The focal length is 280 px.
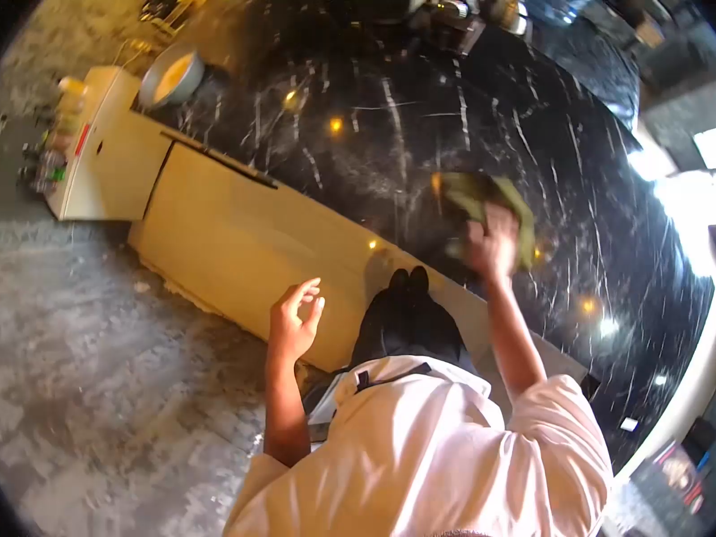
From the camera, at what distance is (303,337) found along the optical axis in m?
0.427

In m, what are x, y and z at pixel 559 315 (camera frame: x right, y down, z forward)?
(0.526, 0.120, 0.571)

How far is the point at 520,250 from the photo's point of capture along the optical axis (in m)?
0.553

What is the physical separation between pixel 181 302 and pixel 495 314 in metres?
1.847

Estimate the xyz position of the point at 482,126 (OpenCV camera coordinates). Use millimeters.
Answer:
(298, -345, 554)

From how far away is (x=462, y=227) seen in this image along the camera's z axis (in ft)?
1.859

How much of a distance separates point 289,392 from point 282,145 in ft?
1.841

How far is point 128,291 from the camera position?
50.79 inches

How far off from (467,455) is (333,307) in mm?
1417

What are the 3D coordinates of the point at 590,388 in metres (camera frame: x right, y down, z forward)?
(0.753, 0.390, 0.589)

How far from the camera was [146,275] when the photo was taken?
1680mm

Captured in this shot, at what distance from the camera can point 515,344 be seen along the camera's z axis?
422 mm

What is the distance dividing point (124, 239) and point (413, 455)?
8.507ft

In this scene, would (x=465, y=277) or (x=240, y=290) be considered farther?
(x=240, y=290)

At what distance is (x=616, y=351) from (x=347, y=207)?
94.0 centimetres

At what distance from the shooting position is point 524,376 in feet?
1.234

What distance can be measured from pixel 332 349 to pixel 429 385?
123.9 cm

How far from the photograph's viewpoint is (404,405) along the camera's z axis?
34.6 cm

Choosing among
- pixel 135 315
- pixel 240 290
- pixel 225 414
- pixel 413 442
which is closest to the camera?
pixel 413 442

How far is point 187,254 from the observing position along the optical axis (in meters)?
1.788

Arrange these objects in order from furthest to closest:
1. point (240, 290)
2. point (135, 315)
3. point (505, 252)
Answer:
1. point (240, 290)
2. point (135, 315)
3. point (505, 252)

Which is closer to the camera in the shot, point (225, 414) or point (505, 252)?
point (505, 252)
